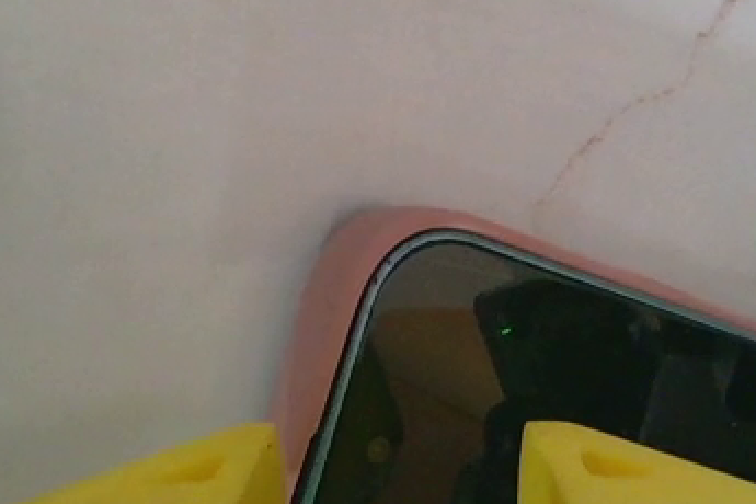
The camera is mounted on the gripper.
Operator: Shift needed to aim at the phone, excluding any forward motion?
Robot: 0.7 centimetres to the right, 0.2 centimetres up
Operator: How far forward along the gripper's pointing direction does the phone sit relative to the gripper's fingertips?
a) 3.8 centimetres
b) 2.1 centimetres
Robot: b) 2.1 centimetres
